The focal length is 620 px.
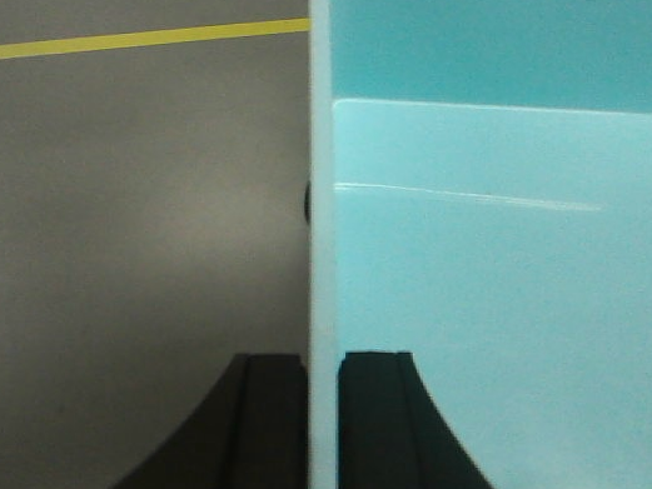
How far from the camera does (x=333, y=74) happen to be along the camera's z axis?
0.345m

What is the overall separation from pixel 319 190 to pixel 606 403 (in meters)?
0.148

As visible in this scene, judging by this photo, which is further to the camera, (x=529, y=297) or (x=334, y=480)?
(x=529, y=297)

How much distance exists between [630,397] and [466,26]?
0.511ft

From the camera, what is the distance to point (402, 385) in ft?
0.331

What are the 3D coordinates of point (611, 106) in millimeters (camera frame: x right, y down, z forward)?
(180, -87, 393)

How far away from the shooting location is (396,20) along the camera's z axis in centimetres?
24.4

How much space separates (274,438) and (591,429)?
15.1 centimetres

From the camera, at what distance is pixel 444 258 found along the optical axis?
26.8cm

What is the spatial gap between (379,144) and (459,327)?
0.161 m

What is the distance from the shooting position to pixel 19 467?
1.122m

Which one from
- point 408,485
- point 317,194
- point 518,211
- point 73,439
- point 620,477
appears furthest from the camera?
point 73,439

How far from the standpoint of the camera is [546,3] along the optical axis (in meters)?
0.233

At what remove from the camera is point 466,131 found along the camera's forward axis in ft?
1.233

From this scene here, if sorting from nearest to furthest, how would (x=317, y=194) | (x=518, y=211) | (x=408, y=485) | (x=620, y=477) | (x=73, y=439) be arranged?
(x=408, y=485) → (x=317, y=194) → (x=620, y=477) → (x=518, y=211) → (x=73, y=439)

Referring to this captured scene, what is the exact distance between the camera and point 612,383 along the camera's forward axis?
22.1 cm

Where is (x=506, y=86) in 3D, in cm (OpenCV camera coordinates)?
(10.4, -9.2, 35.8)

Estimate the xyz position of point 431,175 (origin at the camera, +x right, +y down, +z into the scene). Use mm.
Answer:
(56, -37, 331)

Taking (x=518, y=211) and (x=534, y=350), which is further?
(x=518, y=211)

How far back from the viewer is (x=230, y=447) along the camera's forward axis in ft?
0.285

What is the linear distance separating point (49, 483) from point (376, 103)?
101.2 centimetres

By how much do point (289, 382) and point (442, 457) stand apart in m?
0.027
